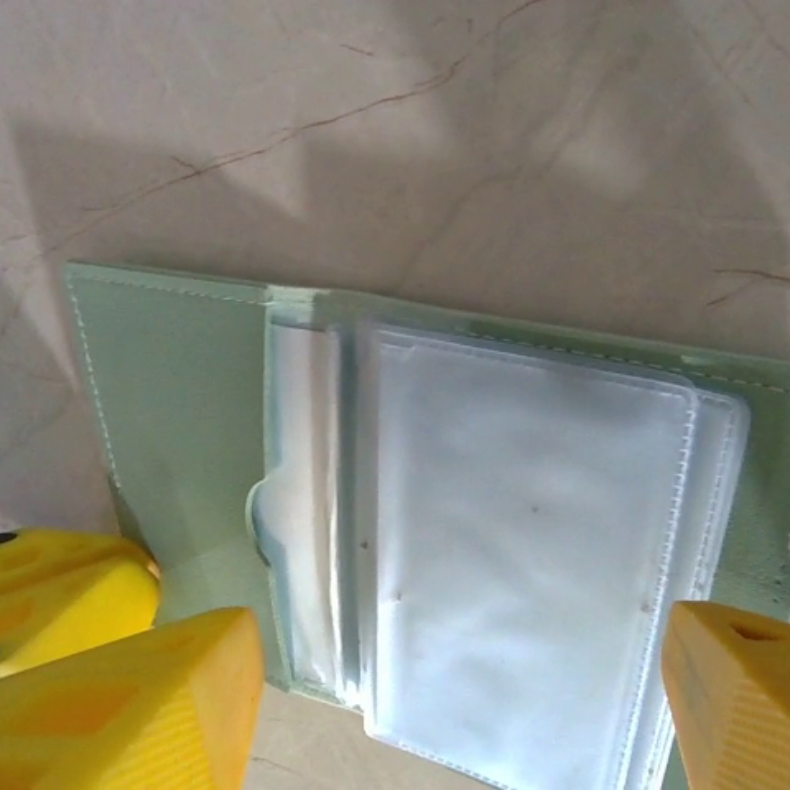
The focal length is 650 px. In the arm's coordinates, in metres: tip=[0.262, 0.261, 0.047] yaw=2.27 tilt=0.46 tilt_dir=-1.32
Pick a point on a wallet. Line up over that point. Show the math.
Wallet: at (460, 511)
Spot straight below the gripper: (524, 551)
Error right in the picture ≈ -0.013 m
Error up in the picture ≈ 0.007 m
Picture right, in the arm's axes = (cos(yaw), sin(yaw)) = (cos(2.27), sin(2.27)) = (-0.644, 0.765)
Picture up, in the arm's axes = (-sin(yaw), cos(yaw)) = (-0.765, -0.644)
Move = error right × picture right + error up × picture up = -0.013 × (-0.644, 0.765) + 0.007 × (-0.765, -0.644) = (0.003, -0.014) m
Goal = tip + move = (0.262, 0.261) + (0.003, -0.014) = (0.265, 0.247) m
Length of the move = √(0.003² + (-0.014)²) = 0.014 m
Lined up before the move (within 0.02 m)? 0.014 < 0.02, so yes
